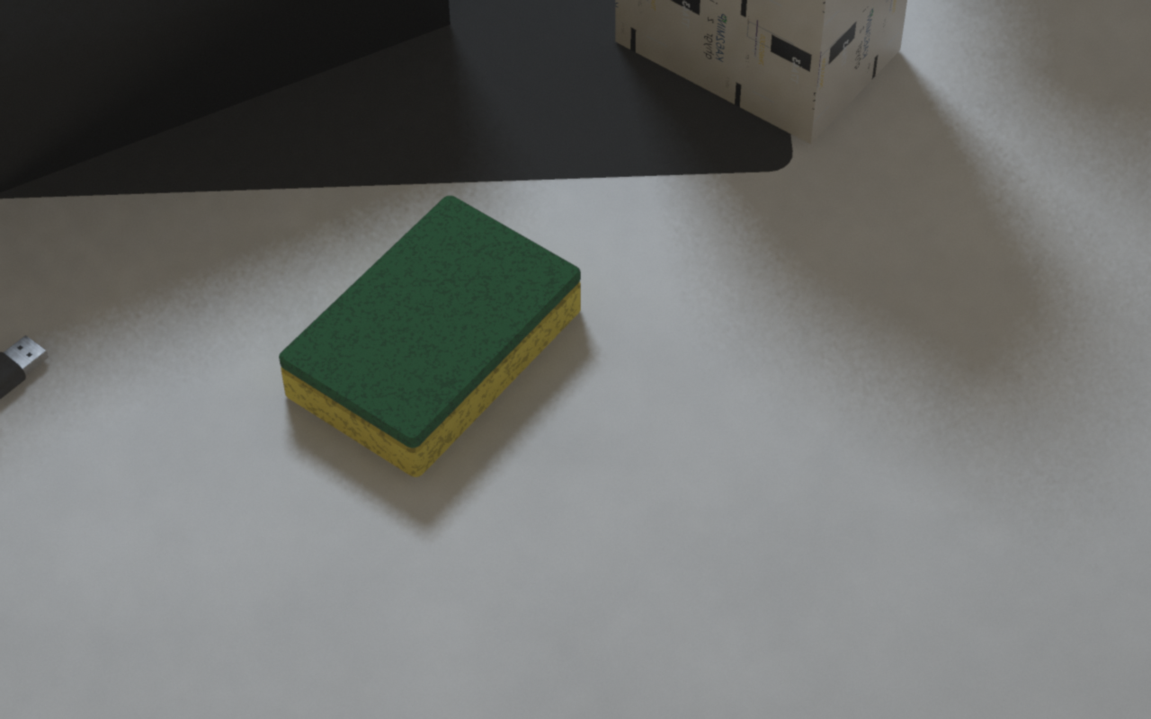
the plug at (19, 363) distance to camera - 90.7 centimeters.
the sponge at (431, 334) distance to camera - 89.0 centimeters.
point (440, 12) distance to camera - 101.8 centimeters.
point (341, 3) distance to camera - 98.6 centimeters.
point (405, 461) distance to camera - 87.3 centimeters.
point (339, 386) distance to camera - 87.6 centimeters.
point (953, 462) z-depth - 88.4 centimeters.
